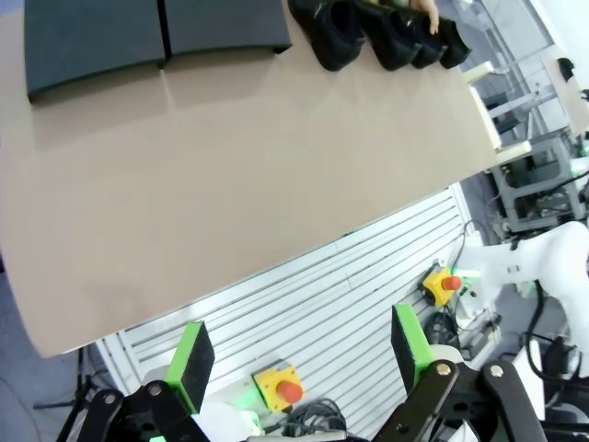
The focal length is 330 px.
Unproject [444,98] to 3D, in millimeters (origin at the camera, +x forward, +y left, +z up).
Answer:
(811, -403, 349)

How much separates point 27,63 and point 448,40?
970 millimetres

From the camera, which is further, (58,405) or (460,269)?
(58,405)

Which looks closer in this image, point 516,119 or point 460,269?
point 460,269

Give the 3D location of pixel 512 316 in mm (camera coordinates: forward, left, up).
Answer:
(2314, -1789, -750)

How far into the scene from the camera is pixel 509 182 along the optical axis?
2401 millimetres

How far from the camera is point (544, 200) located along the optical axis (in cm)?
220.5

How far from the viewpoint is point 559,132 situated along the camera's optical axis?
5.934ft

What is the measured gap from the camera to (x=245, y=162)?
1.713 ft

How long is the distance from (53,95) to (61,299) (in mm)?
304

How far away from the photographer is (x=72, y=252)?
0.384 meters

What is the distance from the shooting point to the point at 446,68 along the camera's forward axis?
0.854m

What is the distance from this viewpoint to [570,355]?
206.9 centimetres

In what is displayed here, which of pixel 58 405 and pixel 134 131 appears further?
pixel 58 405

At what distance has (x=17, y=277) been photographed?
1.113 feet

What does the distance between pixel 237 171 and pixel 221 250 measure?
0.126 meters

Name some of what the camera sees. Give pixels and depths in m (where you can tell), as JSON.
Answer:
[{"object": "stand", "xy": [138, 32], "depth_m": 0.390}, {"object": "shoes", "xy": [368, 32]}]

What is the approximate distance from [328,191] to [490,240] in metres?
2.299
